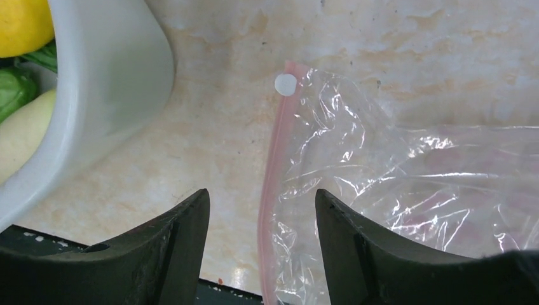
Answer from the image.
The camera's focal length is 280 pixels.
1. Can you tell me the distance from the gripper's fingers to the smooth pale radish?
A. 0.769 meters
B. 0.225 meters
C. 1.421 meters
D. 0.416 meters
B
